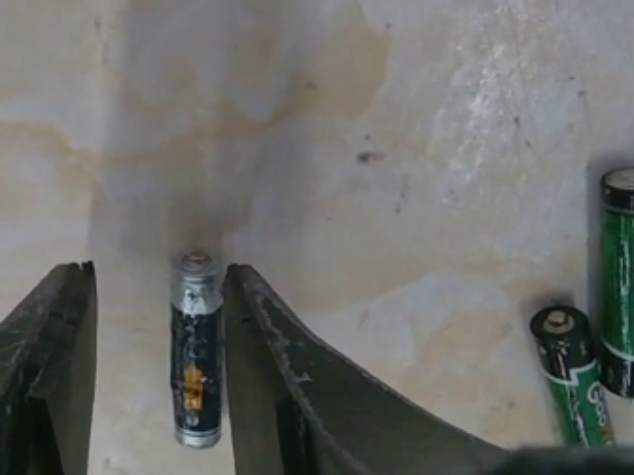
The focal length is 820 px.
estimated depth of point (460, 95): 14.6cm.
point (281, 371) z-depth: 9.5cm.
straight-line distance point (12, 260) to point (460, 95): 9.2cm.
point-to-point distance point (281, 371)–point (396, 27): 7.0cm.
point (12, 260) z-depth: 15.9cm.
point (396, 27) camera distance: 14.0cm.
point (369, 190) z-depth: 15.4cm.
lens-to-point (581, 59) distance: 14.3cm.
